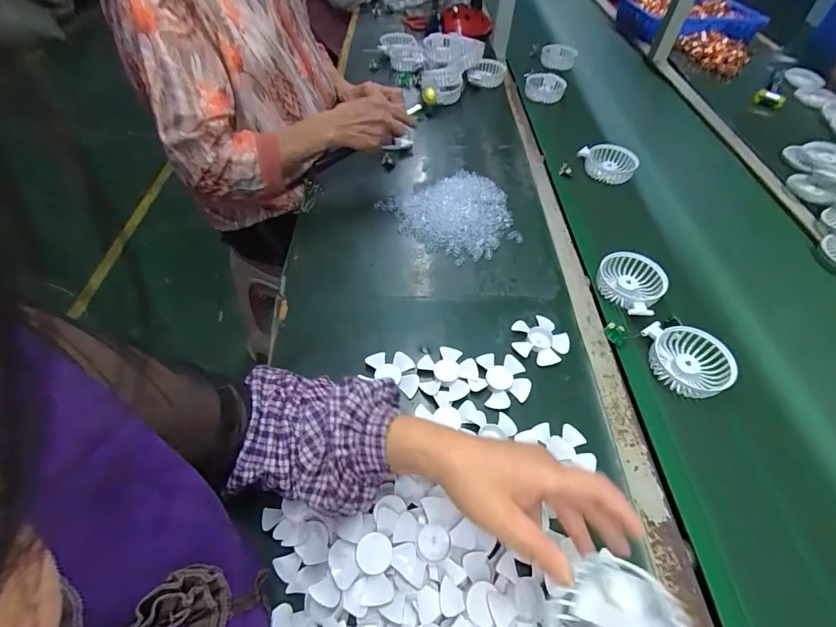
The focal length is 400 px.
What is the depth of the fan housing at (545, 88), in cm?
99.5
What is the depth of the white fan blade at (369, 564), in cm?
35.6
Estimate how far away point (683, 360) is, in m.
0.495
